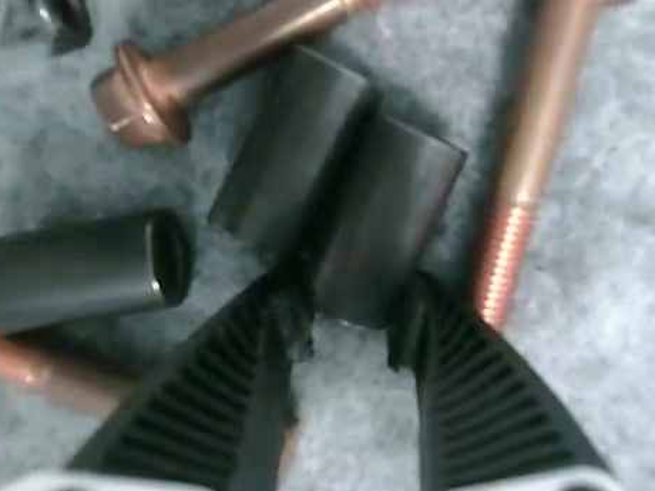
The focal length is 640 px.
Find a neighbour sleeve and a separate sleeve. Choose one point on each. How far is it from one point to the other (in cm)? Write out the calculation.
Neighbour sleeve: pixel (288, 158), depth: about 11.4 cm
Separate sleeve: pixel (73, 265), depth: about 11.5 cm
Offset in the image plane: about 4.3 cm
Depth offset = 11.5 - 11.4 = 0.1 cm
Total distance = sqrt(offset in the image plane^2 + depth offset^2) = sqrt(4.3^2 + 0.1^2) = 4.3 cm
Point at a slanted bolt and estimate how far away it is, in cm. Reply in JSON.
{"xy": [301, 0], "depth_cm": 11.7}
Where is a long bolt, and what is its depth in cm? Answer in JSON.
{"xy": [548, 113], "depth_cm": 11.7}
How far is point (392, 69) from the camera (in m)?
0.13
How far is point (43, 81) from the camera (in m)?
0.13
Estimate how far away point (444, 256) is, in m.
0.13
